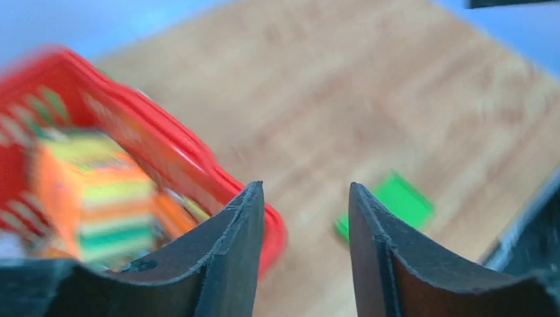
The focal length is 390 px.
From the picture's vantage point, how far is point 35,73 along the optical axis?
40.0cm

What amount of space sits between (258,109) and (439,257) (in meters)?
0.614

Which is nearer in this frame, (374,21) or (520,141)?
(520,141)

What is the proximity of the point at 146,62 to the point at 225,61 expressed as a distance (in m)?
0.145

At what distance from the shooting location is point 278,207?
0.578 m

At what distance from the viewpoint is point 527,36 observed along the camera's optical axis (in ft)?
2.570

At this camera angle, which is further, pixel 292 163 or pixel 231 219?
pixel 292 163

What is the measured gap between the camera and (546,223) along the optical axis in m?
0.557

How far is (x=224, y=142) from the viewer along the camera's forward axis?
0.640m

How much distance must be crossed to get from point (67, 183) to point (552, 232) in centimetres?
63.3

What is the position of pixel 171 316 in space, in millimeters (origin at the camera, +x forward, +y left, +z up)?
(53, 14, -21)

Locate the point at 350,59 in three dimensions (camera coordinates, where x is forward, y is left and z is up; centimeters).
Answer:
(74.8, -13.9, 19.4)

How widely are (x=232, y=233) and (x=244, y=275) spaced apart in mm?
13

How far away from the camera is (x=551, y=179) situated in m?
0.605

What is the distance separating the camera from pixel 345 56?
754 millimetres

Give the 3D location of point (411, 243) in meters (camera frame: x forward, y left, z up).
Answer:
(0.086, -0.030, -0.019)

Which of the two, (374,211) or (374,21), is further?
(374,21)

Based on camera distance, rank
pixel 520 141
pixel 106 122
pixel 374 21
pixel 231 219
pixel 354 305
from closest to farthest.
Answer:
pixel 231 219, pixel 106 122, pixel 354 305, pixel 520 141, pixel 374 21

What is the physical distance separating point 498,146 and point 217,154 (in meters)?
0.475

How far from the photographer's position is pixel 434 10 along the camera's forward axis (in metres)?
0.840

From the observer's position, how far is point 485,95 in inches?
27.61

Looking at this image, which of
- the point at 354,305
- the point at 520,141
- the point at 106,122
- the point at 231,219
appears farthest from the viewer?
the point at 520,141
